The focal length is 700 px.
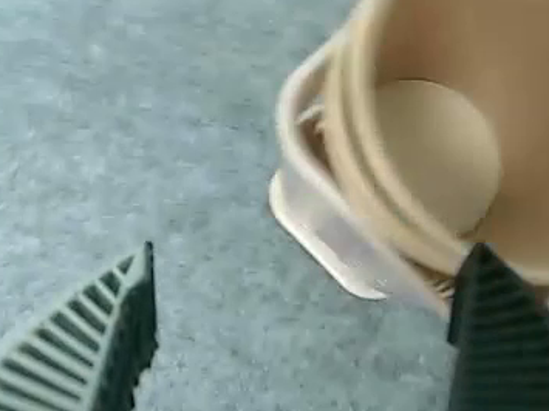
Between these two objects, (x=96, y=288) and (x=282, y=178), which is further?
(x=282, y=178)

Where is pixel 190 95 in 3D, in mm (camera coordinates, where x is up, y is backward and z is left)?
(48, -300, 36)

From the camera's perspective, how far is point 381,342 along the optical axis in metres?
0.301

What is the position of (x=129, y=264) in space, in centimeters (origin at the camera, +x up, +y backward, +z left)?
(-1.0, -12.0, 2.5)

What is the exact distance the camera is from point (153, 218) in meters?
0.299

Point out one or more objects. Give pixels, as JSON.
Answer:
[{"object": "nested cups", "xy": [511, 107]}]

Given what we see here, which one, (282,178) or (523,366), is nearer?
(523,366)

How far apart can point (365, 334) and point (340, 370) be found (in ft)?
0.059

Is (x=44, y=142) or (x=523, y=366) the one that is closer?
(x=523, y=366)

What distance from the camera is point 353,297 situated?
30.0cm

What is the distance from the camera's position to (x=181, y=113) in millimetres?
300

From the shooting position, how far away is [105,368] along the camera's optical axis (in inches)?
3.77

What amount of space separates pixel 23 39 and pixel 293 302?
6.48 inches

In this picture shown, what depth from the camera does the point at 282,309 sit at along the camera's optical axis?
0.299 m

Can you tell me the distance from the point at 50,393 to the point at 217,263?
0.685 feet

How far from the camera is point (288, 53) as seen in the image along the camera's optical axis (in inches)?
11.82

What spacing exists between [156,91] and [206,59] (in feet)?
0.085

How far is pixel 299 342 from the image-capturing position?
0.299 metres
